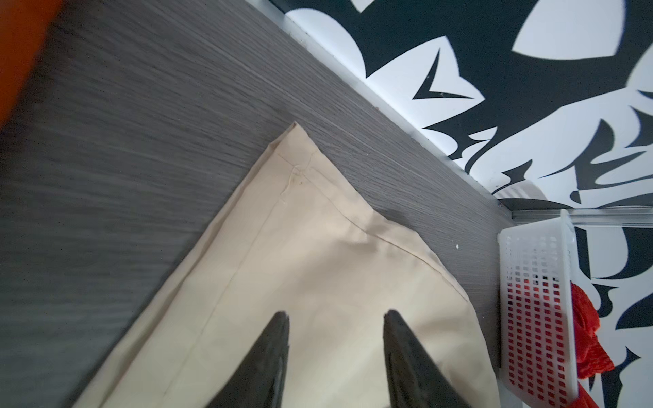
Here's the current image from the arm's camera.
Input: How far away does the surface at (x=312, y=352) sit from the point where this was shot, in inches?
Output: Around 6.4 in.
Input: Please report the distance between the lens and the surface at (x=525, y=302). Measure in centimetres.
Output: Around 41.9 cm.
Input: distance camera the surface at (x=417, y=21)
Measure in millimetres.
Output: Depth: 194 mm.
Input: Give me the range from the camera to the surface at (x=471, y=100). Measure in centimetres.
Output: Roughly 27.1 cm.
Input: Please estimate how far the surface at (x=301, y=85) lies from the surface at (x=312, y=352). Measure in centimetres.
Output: Around 18.7 cm.
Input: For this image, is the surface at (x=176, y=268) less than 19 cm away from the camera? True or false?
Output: true
